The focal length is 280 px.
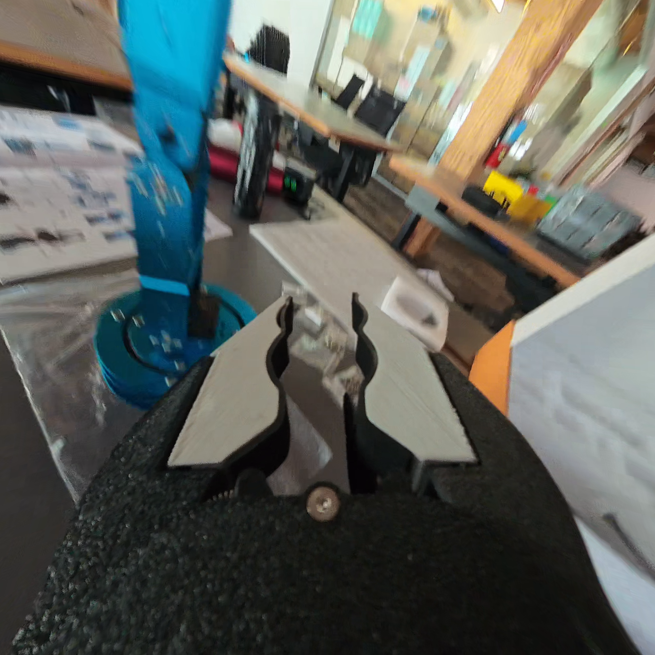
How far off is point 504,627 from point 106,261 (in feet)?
1.415

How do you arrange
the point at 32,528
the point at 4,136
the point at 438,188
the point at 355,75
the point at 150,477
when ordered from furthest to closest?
the point at 355,75 > the point at 438,188 > the point at 4,136 > the point at 32,528 > the point at 150,477

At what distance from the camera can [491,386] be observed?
35.0 cm

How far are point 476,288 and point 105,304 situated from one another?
2.947m

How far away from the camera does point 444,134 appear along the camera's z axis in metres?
3.582

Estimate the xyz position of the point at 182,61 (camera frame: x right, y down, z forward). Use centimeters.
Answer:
(-6.5, -11.9, 12.4)

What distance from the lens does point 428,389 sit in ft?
0.263

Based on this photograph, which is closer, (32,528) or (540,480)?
(540,480)

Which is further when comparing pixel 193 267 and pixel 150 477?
pixel 193 267

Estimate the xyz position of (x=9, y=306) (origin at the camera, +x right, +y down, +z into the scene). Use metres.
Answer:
(-0.295, -0.020, 0.258)

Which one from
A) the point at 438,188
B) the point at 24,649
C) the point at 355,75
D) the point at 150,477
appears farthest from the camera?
the point at 355,75

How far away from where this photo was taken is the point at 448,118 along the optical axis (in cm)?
351.1

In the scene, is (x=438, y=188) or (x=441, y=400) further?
(x=438, y=188)

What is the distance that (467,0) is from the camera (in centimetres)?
309.5

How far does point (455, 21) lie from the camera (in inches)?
126.16

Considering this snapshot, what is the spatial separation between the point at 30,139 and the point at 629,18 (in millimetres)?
4687

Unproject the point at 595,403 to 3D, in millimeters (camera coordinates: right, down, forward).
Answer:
(388, 110, 407)

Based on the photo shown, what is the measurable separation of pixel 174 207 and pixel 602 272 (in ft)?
1.390

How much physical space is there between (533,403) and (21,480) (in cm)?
48.6

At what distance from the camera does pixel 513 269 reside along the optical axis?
3.494 ft

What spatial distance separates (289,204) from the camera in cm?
63.5

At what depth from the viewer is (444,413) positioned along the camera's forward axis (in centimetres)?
7.3

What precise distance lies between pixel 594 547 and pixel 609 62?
5.178 meters
